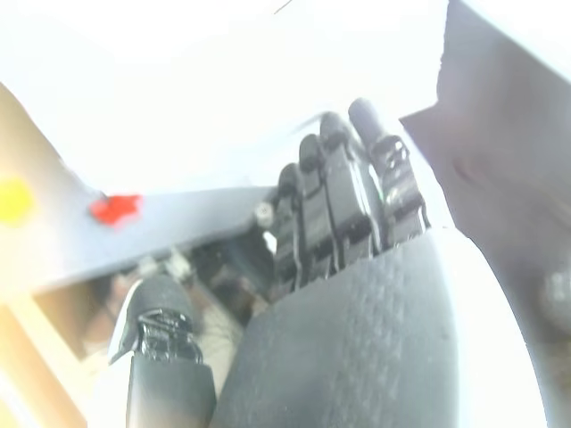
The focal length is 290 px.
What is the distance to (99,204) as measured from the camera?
0.366m

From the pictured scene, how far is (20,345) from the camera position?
51.2 centimetres

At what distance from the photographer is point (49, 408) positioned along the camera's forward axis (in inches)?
18.55

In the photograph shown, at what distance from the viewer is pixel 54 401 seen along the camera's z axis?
1.585 ft

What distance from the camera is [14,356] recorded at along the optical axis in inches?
19.49

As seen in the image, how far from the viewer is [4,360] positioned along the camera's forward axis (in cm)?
48.1
